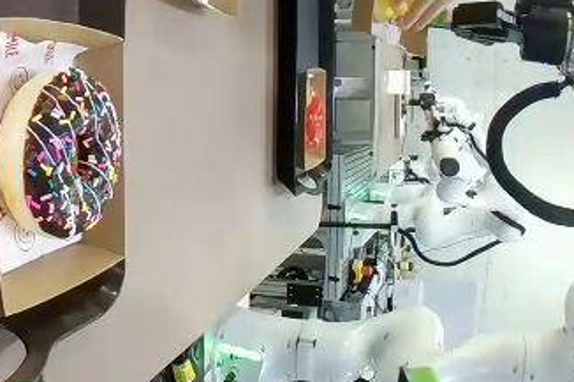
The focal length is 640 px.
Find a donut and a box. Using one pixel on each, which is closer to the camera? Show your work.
Donut: at (58, 150), depth ≈ 32.8 cm
Box: at (66, 268), depth ≈ 36.8 cm
Depths: 32.8 < 36.8
Closer to the camera: donut
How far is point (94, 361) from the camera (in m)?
0.44
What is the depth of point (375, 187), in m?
3.14
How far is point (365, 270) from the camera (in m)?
2.84
